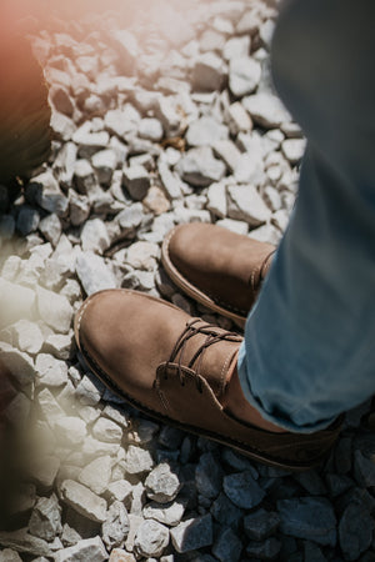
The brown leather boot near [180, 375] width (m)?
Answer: 0.108 meters
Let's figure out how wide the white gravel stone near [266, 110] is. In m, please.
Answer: 0.044 meters
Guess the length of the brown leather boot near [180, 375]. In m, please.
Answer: 0.286 meters
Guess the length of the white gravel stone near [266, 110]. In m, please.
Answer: 0.068 meters
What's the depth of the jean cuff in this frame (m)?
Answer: 0.698 meters
